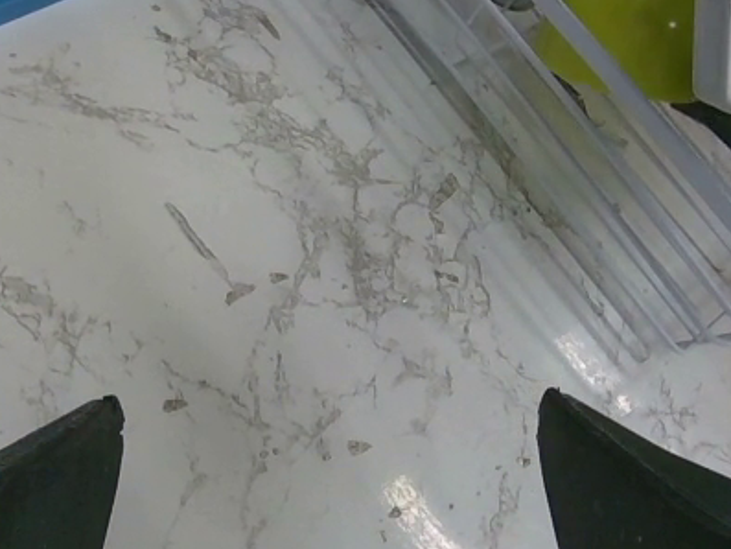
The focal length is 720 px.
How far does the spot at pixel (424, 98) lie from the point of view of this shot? Around 41.8 cm.
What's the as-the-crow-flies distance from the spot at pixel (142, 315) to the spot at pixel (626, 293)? Around 25.6 cm.
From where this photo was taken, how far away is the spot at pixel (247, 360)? Around 33.1 cm.
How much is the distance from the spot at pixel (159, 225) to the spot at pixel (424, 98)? Around 16.9 cm.
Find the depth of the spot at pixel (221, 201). Around 36.0 cm.
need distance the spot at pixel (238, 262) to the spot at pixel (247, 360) Around 4.9 cm.
